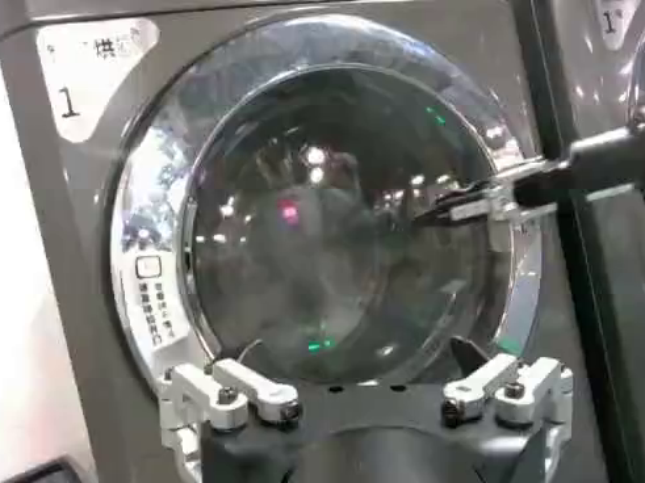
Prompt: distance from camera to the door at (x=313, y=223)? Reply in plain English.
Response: About 56 centimetres.

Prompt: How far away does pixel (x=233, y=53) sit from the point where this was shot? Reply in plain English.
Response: The depth is 47 centimetres.

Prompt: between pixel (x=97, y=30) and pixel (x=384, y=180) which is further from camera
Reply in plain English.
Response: pixel (x=384, y=180)

